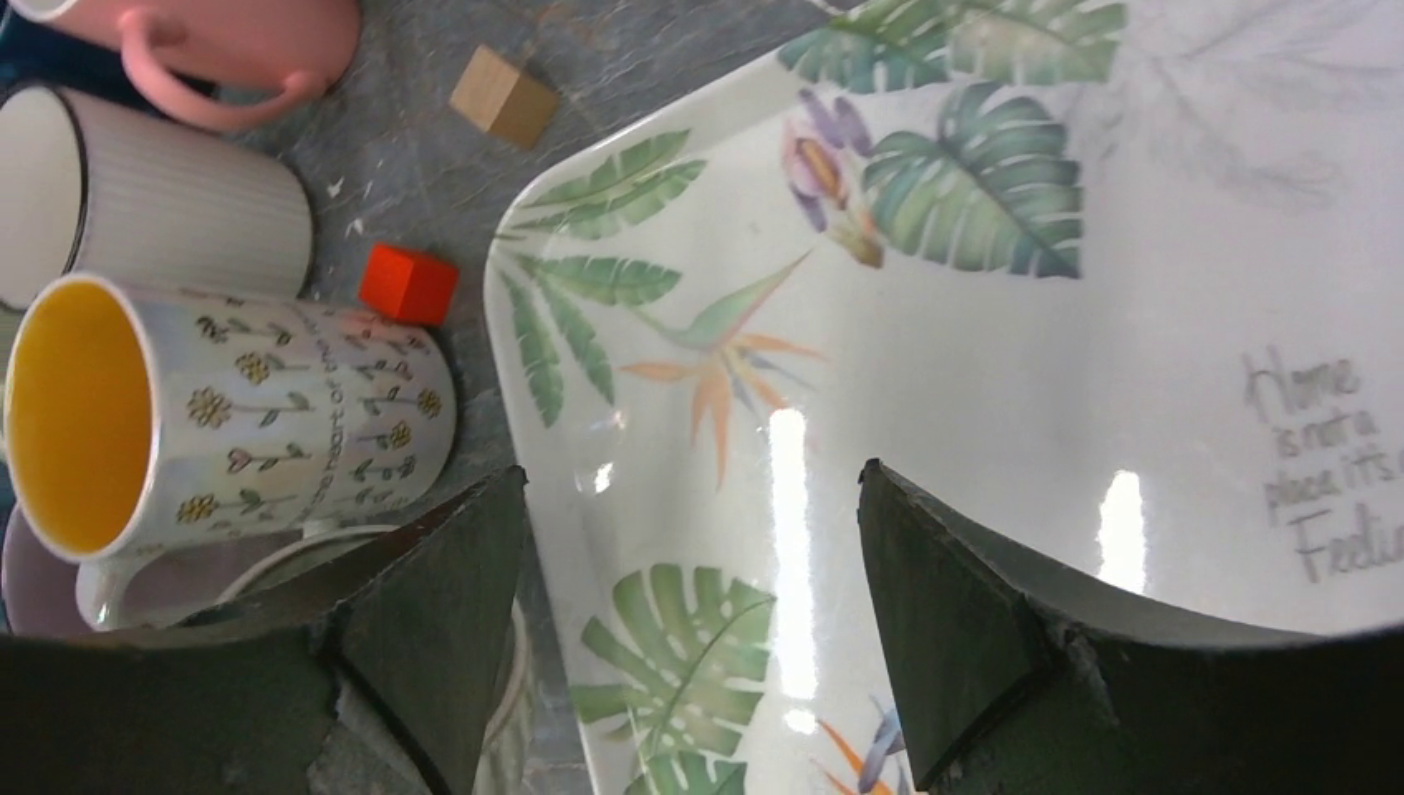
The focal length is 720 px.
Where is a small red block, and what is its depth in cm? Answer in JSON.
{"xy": [411, 280], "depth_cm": 28.5}
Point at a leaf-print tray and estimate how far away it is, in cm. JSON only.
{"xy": [914, 255], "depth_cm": 21.7}
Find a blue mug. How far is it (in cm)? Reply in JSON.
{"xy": [42, 53], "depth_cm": 31.5}
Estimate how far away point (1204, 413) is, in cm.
18.4
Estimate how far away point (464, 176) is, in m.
0.30
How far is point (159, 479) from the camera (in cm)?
19.8
